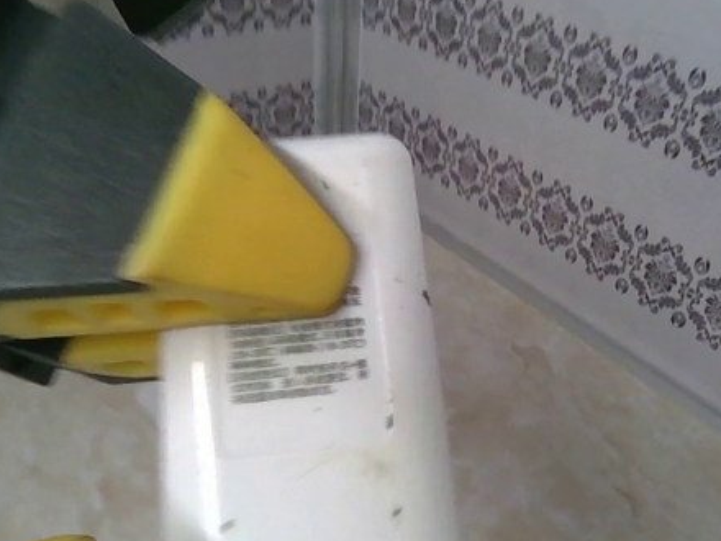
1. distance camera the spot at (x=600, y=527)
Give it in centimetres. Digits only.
41.1
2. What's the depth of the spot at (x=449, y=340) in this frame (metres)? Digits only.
0.570
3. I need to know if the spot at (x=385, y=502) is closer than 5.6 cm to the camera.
no
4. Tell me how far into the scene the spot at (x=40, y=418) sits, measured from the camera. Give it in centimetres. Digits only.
48.0
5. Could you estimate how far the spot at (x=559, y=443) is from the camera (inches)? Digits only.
18.6
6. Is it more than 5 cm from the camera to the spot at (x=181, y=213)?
yes
